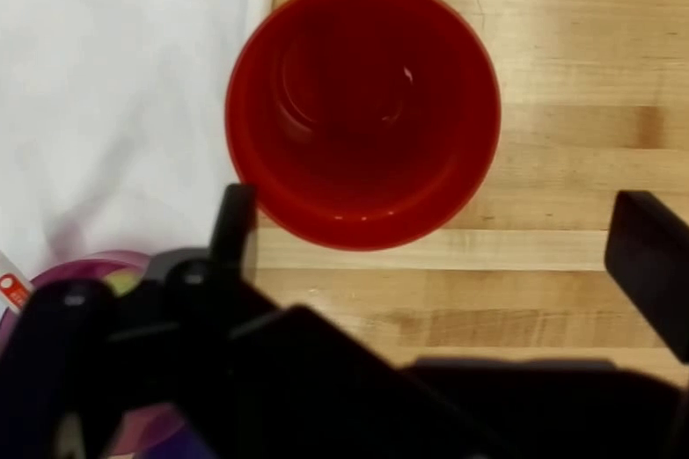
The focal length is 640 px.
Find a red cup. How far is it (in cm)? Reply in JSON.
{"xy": [367, 174], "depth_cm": 28.1}
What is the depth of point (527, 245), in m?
0.406
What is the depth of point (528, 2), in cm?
37.6
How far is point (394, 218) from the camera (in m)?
0.235
